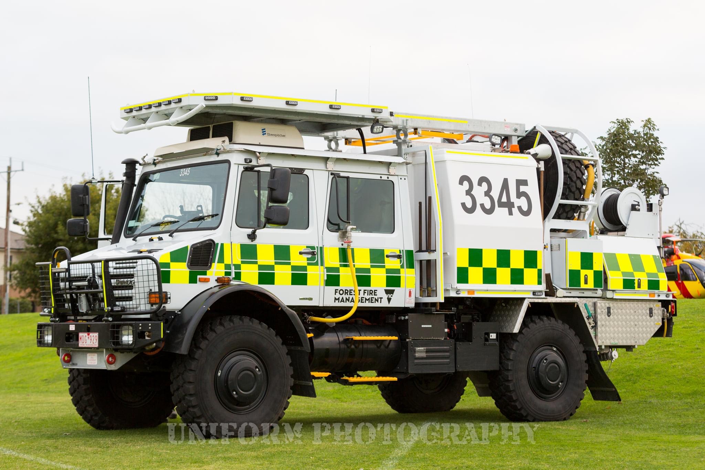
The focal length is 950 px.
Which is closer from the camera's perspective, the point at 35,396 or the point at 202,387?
the point at 202,387

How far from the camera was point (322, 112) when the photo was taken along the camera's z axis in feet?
34.9

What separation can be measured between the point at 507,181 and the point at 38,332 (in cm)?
573

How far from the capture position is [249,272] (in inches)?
386

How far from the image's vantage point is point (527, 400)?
38.0 feet

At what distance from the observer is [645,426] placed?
10.9 meters

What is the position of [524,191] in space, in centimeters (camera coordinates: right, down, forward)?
(214, -53, 1177)

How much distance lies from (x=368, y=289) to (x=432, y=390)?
128 inches

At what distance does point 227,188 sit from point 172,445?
2646 millimetres

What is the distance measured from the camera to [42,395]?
19.2 meters

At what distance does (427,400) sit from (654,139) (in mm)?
11620

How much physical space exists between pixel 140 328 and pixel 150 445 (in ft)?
3.72

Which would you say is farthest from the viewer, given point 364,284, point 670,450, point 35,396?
point 35,396

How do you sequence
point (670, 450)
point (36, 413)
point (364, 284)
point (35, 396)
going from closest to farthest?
point (670, 450) < point (364, 284) < point (36, 413) < point (35, 396)

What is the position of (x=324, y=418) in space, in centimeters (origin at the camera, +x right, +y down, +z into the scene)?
(-38, 247, 1277)

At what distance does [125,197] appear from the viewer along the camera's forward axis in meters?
11.0

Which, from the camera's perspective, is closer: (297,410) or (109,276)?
(109,276)

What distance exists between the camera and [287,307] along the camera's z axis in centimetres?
1002

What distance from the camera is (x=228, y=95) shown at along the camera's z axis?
997 cm

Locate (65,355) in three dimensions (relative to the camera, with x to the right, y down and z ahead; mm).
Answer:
(-3014, 1269, 9953)

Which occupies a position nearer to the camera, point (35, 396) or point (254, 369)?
point (254, 369)

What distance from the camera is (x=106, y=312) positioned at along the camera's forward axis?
9477 mm

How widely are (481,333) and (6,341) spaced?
19677 millimetres
